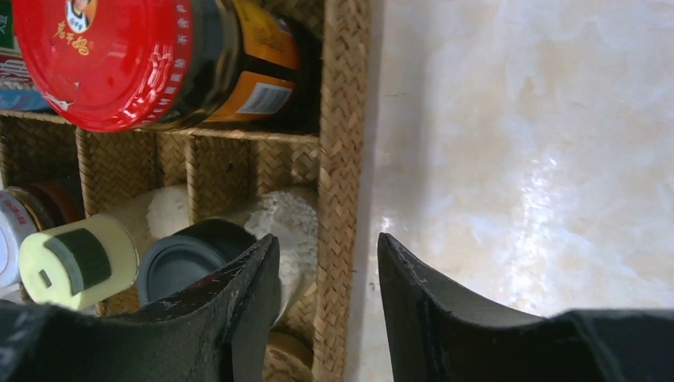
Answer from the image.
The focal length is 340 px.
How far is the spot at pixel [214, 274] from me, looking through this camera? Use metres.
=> 0.098 m
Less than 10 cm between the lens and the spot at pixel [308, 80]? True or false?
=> false
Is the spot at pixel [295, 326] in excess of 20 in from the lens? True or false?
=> false
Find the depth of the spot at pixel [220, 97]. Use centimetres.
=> 13.1 cm
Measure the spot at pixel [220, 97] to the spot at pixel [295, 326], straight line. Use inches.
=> 7.6 in
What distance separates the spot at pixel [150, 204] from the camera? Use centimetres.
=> 22.9 cm
